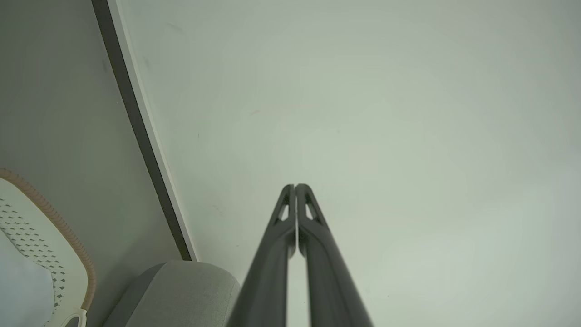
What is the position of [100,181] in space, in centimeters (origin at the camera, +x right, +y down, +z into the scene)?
(-49.1, 2.0, 55.1)

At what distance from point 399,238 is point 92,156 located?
1.005m

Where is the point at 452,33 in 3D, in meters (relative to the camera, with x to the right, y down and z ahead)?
(0.380, -0.331, 0.502)

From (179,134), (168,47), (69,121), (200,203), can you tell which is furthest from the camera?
(200,203)

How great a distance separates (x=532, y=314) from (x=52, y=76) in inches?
84.08

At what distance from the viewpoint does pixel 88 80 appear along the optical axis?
0.506 m

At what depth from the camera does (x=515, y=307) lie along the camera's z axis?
1.068m

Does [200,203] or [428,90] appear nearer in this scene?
[428,90]

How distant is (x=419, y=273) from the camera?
0.944 m

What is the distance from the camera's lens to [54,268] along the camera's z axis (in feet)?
1.192

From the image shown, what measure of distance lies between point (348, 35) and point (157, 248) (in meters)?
0.905

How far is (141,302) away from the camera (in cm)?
55.6

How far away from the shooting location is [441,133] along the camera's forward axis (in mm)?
627

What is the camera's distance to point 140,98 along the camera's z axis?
601 millimetres

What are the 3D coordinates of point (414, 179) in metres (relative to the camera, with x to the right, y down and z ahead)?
(0.397, 0.018, 0.709)

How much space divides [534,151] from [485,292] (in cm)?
75.3

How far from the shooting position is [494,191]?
0.711 metres

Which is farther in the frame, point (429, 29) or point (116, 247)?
point (116, 247)

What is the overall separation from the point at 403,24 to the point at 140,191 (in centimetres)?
87.3

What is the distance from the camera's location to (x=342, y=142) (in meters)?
0.659

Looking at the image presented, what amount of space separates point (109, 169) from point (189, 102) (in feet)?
0.914

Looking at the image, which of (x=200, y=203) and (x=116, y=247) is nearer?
(x=116, y=247)

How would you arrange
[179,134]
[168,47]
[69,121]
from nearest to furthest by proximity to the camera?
[69,121]
[168,47]
[179,134]
